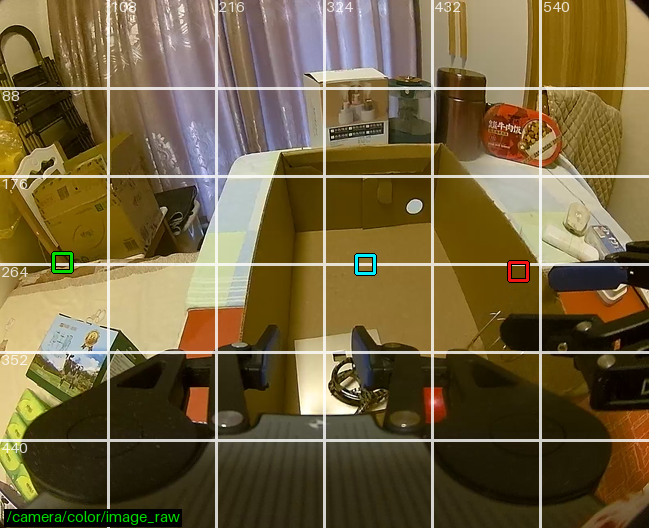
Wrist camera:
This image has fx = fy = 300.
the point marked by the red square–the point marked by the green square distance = 1367 millimeters.
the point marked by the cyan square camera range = 378 millimeters.
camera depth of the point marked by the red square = 208 millimeters.
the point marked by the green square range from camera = 894 millimeters.
